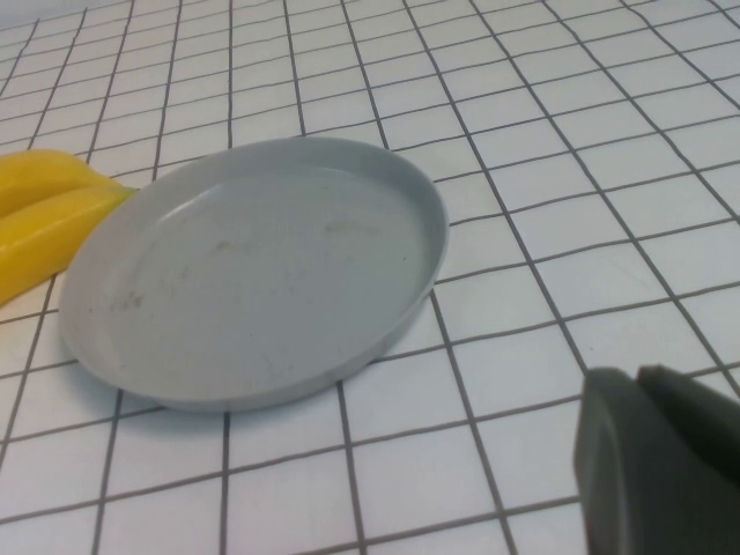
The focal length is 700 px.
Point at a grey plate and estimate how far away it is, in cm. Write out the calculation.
Location: (256, 279)
Edges: (61, 337), (445, 217)
Size in pixels = sqrt((445 - 61)^2 + (337 - 217)^2) = 402 px
Physical size ≈ 18.7 cm
Depth = focal length * physical size / size in pixels = 700 * 18.7 / 402 = 32.6 cm
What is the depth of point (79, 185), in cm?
41.0
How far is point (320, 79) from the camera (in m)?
0.512
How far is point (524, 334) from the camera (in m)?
0.300
